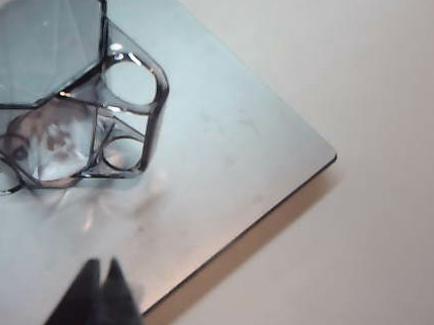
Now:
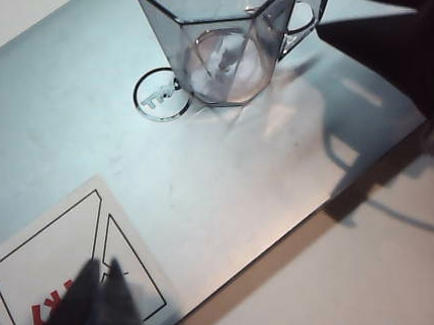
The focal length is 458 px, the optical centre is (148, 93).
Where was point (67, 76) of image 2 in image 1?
out of view
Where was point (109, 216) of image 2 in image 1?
out of view
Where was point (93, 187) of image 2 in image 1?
out of view
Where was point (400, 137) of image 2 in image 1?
[241, 226]
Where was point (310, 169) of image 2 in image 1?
[149, 258]
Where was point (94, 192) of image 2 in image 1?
out of view
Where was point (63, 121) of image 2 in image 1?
out of view
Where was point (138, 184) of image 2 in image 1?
out of view
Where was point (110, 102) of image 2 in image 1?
out of view
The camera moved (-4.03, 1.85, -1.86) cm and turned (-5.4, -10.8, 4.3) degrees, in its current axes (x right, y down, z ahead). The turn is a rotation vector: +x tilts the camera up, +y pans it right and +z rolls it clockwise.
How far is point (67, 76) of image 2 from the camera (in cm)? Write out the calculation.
Same point in image 1: out of view, so can't triangulate
Depth ≈ 32.2 cm
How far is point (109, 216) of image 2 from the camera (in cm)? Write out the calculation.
Same point in image 1: out of view, so can't triangulate
Depth ≈ 27.1 cm
